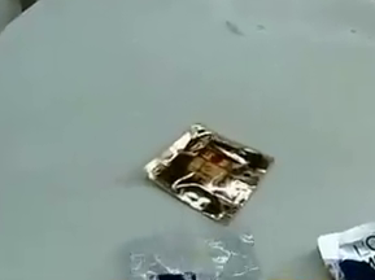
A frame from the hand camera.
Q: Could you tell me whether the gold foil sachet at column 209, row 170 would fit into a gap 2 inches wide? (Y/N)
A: N
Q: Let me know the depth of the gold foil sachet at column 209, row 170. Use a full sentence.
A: Looking through the camera, the gold foil sachet at column 209, row 170 is about 18 centimetres away.
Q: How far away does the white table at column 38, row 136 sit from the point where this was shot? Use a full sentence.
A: The camera sees the white table at column 38, row 136 at a depth of 20 centimetres.
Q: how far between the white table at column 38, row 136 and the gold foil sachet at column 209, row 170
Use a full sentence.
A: The 3D distance between the white table at column 38, row 136 and the gold foil sachet at column 209, row 170 comes to 14 centimetres.
